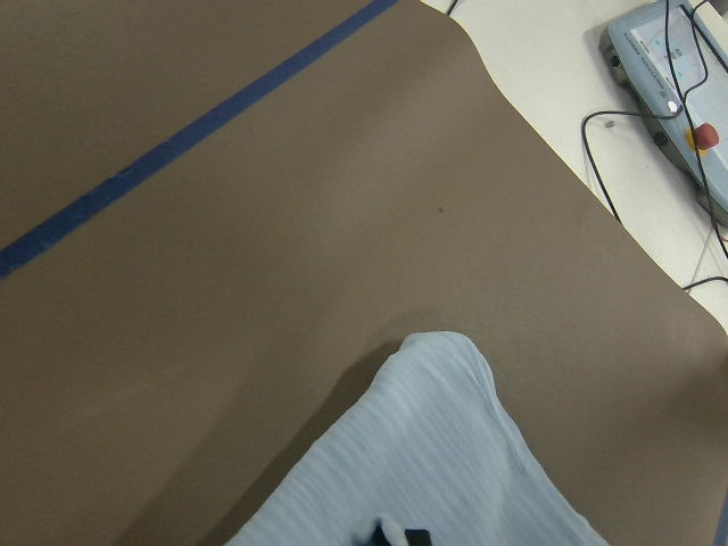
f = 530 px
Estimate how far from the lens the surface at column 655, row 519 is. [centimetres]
31.7 centimetres
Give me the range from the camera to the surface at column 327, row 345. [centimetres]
25.9 centimetres
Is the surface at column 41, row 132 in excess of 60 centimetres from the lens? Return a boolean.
false
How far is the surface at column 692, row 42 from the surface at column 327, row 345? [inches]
28.4 inches
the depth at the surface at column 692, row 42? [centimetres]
70.0 centimetres
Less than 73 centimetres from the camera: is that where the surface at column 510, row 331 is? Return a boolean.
true
